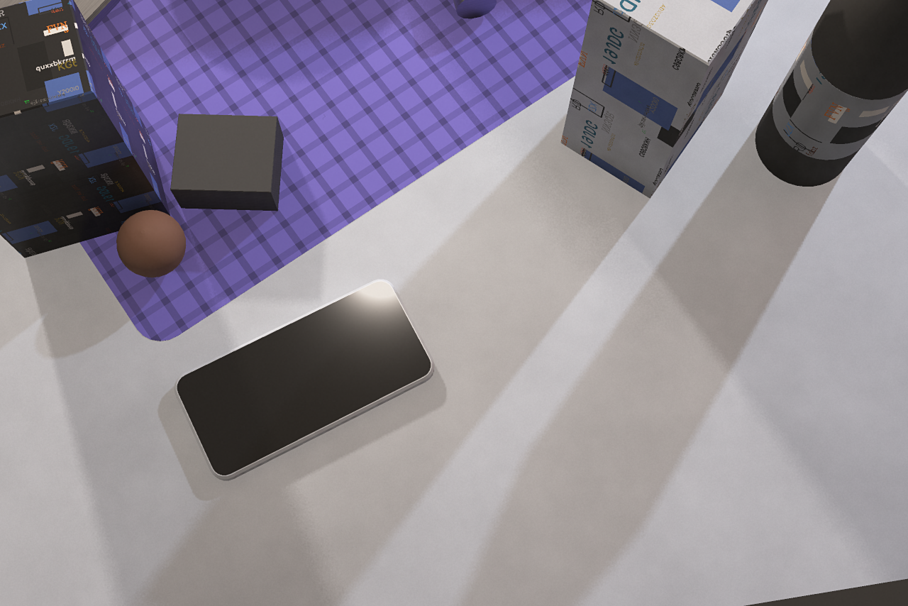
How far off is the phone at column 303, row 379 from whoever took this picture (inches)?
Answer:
25.9 inches, roughly.
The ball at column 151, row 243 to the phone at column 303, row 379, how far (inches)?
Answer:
Estimated: 4.6 inches.
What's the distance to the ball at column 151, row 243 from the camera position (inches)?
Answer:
Somewhere near 25.6 inches.
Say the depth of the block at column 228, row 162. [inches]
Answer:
Its depth is about 26.6 inches.
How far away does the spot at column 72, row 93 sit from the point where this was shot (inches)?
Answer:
About 21.4 inches from the camera.
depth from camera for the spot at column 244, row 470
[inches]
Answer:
25.3 inches.
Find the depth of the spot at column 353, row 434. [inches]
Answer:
About 25.9 inches.
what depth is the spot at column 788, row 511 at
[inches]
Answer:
About 25.4 inches.
